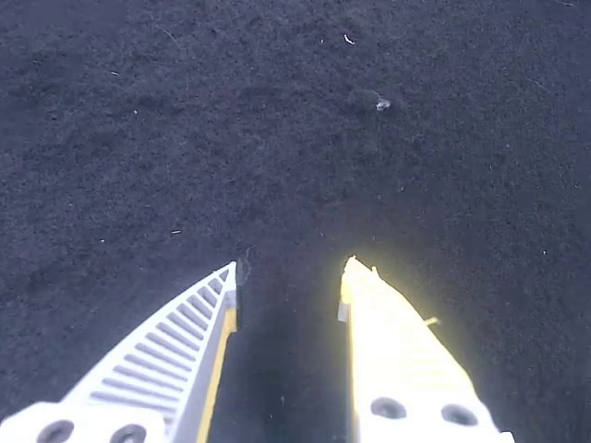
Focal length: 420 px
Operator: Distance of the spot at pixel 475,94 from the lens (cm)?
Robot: approximately 23.9 cm
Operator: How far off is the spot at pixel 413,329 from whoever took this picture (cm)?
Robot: approximately 10.1 cm
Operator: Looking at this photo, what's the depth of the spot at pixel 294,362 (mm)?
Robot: approximately 164 mm
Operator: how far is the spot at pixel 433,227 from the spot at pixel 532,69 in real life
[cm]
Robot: approximately 14.1 cm
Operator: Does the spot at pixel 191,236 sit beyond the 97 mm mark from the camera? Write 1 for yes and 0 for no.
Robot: 1
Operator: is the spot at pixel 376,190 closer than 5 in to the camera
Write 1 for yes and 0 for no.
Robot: 0
